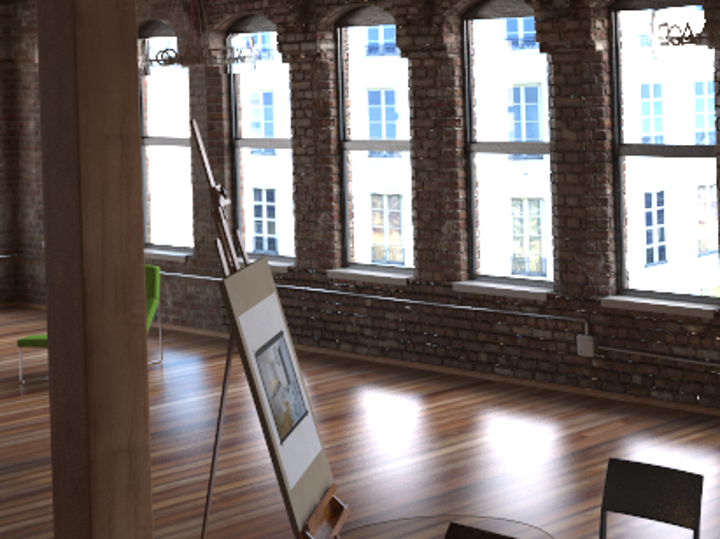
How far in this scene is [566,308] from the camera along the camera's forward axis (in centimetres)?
1097

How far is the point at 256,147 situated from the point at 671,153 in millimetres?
4559

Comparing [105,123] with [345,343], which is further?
[345,343]

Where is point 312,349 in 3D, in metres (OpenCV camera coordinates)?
(-0.38, 0.64, 13.13)

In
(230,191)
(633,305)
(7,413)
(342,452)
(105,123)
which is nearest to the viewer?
(105,123)

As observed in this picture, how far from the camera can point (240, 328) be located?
229 inches

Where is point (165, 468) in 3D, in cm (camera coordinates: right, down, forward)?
(-112, 115, 958)

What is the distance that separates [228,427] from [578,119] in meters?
3.11

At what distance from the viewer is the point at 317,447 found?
6.41m

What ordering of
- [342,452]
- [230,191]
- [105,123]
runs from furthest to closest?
1. [230,191]
2. [342,452]
3. [105,123]

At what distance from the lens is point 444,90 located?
38.3 feet

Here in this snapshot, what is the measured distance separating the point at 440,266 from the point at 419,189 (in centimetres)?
62

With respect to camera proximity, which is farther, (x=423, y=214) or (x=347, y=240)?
(x=347, y=240)

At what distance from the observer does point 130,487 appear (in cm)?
671

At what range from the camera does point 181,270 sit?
47.5 ft

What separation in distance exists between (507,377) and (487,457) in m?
2.18

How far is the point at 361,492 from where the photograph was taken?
876 centimetres

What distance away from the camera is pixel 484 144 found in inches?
457

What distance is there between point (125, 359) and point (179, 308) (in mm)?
7941

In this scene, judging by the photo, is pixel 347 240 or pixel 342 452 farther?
pixel 347 240

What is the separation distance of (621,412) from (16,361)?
5.49m

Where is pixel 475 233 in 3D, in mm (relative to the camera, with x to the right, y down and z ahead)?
(871, -267, 11801)

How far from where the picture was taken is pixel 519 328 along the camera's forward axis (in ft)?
37.2
